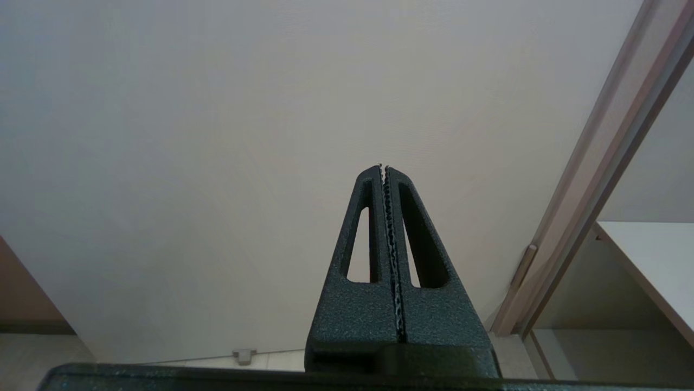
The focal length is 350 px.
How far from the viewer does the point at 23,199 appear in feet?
1.721

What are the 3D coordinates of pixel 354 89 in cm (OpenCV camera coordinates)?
(0.9, -14.5, 46.8)

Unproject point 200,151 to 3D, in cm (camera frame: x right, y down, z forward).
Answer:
(-21.3, -6.7, 50.3)

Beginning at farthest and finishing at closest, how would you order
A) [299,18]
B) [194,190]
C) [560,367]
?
[560,367] → [194,190] → [299,18]

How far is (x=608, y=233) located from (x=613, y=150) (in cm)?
15.6

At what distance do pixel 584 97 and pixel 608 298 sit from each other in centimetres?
52.8

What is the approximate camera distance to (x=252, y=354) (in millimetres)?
857

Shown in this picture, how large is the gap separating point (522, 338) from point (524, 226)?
0.409 meters

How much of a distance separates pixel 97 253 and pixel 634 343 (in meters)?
1.183

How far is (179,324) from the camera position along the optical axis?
2.503ft

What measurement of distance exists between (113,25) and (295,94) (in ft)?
0.713

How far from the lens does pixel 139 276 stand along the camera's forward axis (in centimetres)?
65.2

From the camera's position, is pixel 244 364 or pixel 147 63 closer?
pixel 147 63

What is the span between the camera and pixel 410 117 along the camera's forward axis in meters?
0.499

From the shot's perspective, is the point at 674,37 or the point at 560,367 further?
the point at 560,367

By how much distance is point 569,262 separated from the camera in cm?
70.9

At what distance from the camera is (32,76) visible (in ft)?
1.376

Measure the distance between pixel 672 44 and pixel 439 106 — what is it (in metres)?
0.318

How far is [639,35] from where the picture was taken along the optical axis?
456 millimetres

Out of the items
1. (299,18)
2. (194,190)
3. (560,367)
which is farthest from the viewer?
(560,367)

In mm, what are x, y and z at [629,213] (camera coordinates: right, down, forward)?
(512, 28, 630)

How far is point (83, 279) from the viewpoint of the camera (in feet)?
2.125

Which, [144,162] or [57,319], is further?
[57,319]
